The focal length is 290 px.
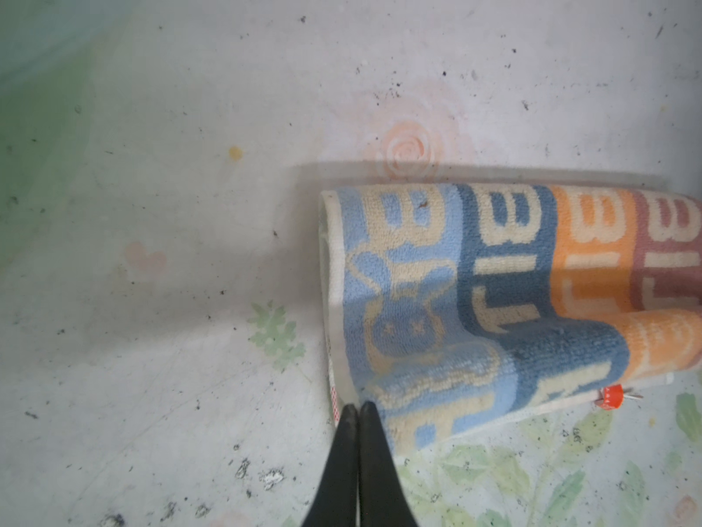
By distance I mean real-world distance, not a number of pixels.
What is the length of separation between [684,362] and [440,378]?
0.152 meters

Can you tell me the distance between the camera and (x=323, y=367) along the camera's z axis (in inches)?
6.18

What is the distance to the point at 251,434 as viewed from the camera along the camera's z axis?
0.151 m

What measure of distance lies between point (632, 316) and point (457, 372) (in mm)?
111

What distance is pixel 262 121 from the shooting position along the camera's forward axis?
0.140m

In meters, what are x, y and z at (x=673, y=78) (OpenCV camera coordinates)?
(0.240, -0.128, 0.208)

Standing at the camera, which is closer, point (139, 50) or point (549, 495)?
point (139, 50)

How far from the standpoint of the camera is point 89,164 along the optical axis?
0.409ft

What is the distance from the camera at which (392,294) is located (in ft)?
0.444

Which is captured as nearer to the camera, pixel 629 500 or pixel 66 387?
pixel 66 387

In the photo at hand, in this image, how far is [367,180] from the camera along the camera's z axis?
155 mm

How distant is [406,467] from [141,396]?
0.143m

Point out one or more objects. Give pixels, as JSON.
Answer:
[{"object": "small orange tag", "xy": [611, 395]}]

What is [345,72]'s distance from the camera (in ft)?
0.484

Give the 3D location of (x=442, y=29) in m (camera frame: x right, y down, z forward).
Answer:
(0.051, -0.122, 0.159)

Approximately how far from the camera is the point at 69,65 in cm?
12.0

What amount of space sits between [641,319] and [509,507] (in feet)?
0.465

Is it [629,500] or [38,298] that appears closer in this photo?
[38,298]
